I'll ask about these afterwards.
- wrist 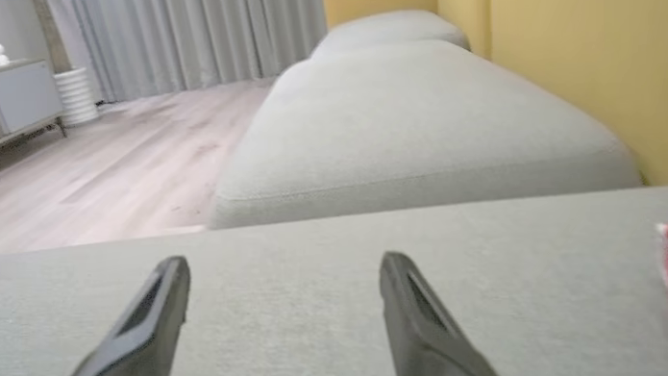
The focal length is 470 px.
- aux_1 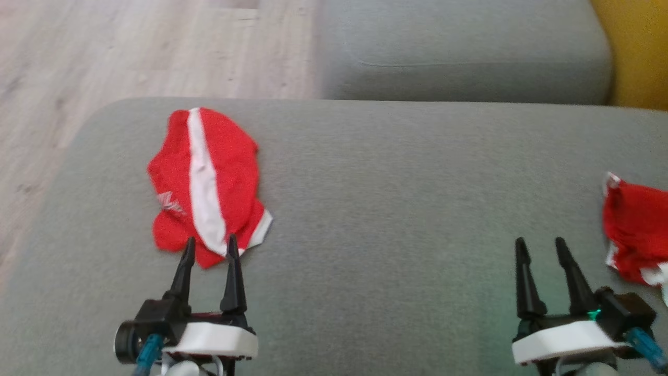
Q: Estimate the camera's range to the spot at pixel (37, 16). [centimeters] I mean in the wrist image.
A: ~309.6 centimetres
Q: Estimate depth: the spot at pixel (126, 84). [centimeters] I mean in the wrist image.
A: ~378.5 centimetres
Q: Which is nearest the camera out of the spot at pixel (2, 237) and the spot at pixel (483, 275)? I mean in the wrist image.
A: the spot at pixel (483, 275)
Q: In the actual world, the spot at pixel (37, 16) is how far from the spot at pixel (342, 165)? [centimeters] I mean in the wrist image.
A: ~337.7 centimetres
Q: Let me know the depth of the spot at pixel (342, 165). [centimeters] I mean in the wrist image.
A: ~64.0 centimetres
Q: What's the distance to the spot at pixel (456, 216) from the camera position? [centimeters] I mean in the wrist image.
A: ~40.5 centimetres
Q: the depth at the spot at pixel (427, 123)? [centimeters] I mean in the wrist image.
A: ~69.5 centimetres
